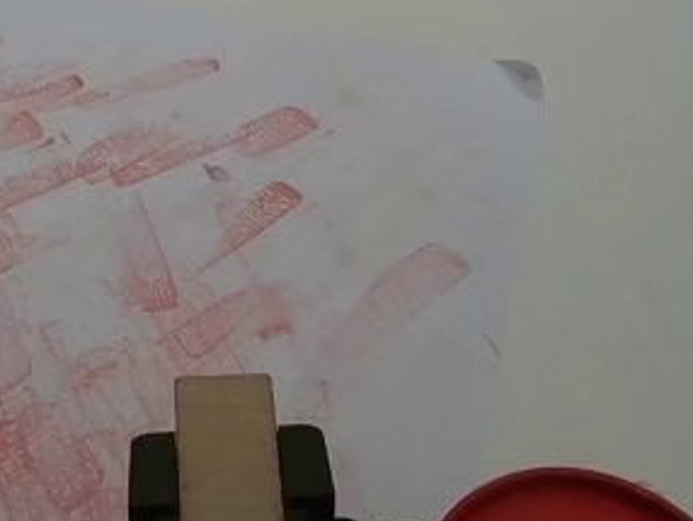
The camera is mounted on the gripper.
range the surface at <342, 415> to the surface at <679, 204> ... 4.1 inches
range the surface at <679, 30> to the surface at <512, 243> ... 3.8 inches
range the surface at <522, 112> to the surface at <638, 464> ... 3.9 inches
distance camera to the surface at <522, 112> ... 10.4 inches
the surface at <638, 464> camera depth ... 8.4 inches
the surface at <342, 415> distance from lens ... 8.3 inches
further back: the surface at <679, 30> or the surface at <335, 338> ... The surface at <679, 30>
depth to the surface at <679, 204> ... 9.9 inches
